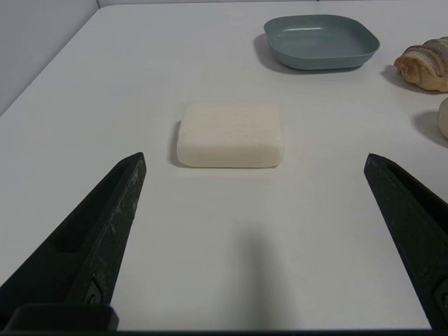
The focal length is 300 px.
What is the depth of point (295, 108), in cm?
30.6
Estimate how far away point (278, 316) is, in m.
0.17
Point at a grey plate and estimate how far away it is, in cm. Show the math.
Pixel: (318, 42)
Endpoints: (270, 44), (377, 39)
Apparent size = √((377 - 270)² + (44 - 39)²) = 107 px
Actual size ≈ 13.4 cm
Distance = focal length · actual size / apparent size = 300 · 13.4 / 107 = 37.6 cm
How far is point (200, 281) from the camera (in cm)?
18.0
